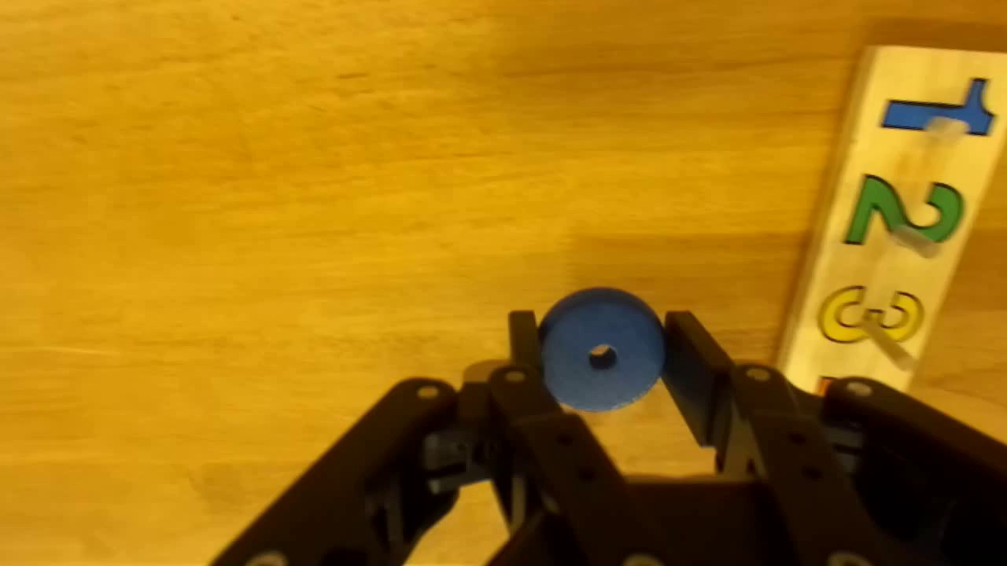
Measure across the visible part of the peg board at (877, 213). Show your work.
Real size ≈ 5.7 cm
Endpoints: (826, 199), (967, 239)
Size in pixels = √((967 - 826)² + (239 - 199)²) = 147 px
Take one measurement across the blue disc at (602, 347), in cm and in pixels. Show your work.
Real size ≈ 3.5 cm
Endpoints: (597, 287), (609, 409)
Size in pixels = √((609 - 597)² + (409 - 287)²) = 123 px
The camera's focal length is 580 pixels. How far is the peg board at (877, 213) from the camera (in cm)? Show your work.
Distance = focal length × real size / size in pixels = 580 × 5.7 / 147 = 22.5 cm
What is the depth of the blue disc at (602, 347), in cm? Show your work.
Distance = focal length × real size / size in pixels = 580 × 3.5 / 123 = 16.5 cm
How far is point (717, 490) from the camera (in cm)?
9.4
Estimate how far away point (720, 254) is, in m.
0.249
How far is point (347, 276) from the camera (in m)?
0.266
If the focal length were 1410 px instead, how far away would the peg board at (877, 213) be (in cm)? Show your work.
Distance = focal length × real size / size in pixels = 1410 × 5.7 / 147 = 54.7 cm
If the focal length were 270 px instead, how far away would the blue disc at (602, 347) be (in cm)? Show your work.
Distance = focal length × real size / size in pixels = 270 × 3.5 / 123 = 7.7 cm
